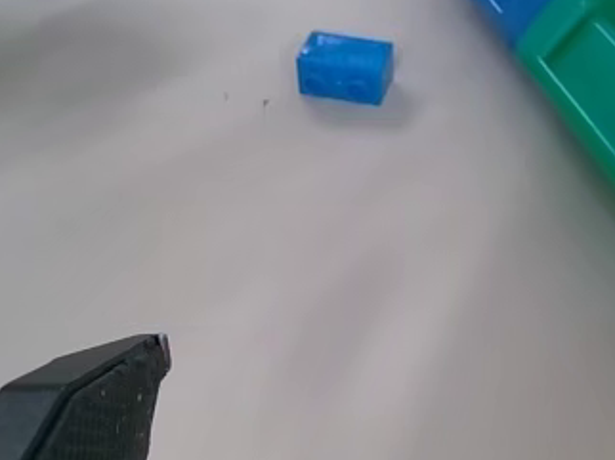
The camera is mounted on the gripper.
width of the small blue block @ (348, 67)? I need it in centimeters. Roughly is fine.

Around 2 centimeters.

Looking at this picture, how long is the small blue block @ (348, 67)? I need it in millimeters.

Around 34 millimeters.

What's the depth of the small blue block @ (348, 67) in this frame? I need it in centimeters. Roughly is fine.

Around 26 centimeters.

